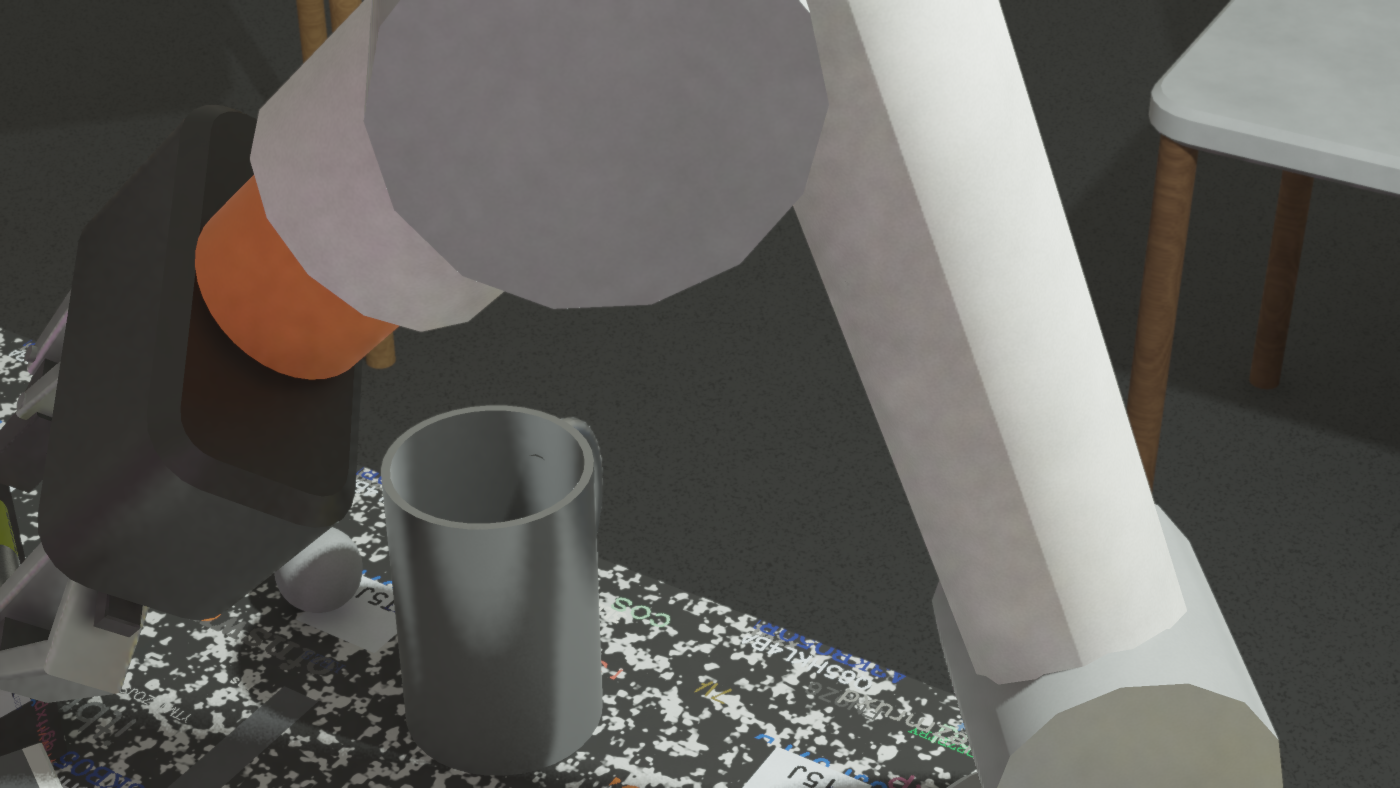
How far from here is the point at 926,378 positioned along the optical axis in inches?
21.16

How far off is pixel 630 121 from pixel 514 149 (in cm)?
2.1

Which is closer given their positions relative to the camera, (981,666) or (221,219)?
(221,219)

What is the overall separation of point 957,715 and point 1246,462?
1284 millimetres

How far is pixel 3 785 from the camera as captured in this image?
0.467 meters

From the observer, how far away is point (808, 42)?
1.252ft

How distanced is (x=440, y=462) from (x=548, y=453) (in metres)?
0.037

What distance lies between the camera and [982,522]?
0.563m

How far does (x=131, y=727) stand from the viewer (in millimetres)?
780

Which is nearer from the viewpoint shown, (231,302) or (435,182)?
(435,182)

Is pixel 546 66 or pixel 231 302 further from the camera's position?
pixel 231 302

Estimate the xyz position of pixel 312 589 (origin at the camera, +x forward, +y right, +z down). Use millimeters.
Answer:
(813, -141, 71)

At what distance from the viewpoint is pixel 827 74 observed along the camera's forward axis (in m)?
0.489

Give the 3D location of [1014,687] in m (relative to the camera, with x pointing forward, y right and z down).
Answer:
(0.601, 0.085, 0.079)

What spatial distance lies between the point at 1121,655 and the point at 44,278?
1.869 m

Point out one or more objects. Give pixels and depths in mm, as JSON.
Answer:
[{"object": "ball", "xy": [322, 574], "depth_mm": 812}]

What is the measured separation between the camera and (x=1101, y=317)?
7.244 ft

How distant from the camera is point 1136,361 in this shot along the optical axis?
1.700 m
